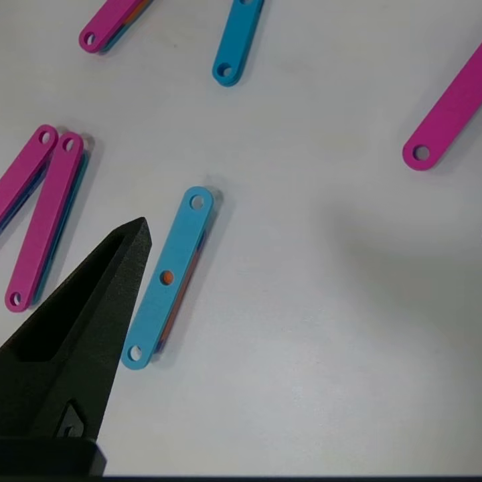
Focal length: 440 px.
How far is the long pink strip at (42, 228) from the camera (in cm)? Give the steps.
Physical size ≈ 12.8 cm
Opposite edges: (14, 311), (75, 133)
Apparent size = √((75 − 14)² + (311 − 133)²) = 188 px
Depth = focal length × physical size ÷ apparent size = 440 × 12.8 ÷ 188 = 30.0 cm
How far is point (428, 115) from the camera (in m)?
0.236
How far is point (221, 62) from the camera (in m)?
0.278
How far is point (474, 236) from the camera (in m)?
0.236
